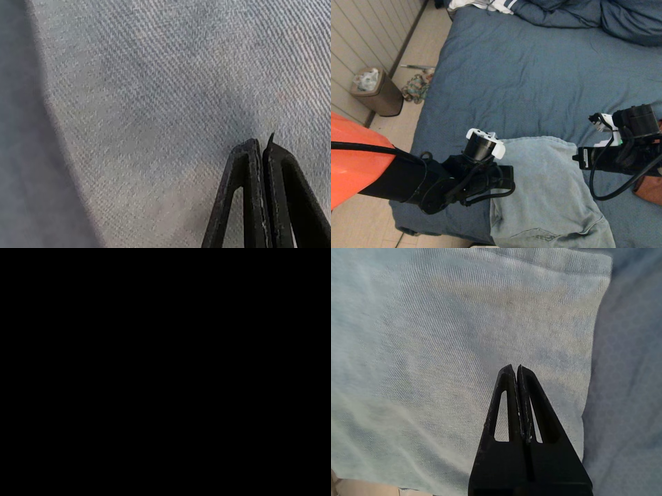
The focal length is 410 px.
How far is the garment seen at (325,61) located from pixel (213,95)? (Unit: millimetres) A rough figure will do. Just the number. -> 39
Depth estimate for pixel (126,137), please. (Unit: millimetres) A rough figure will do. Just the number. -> 132
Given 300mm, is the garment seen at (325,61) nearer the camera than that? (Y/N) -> Y.
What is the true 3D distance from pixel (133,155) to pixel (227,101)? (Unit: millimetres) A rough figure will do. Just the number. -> 35
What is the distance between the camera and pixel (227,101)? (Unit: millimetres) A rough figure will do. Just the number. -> 131
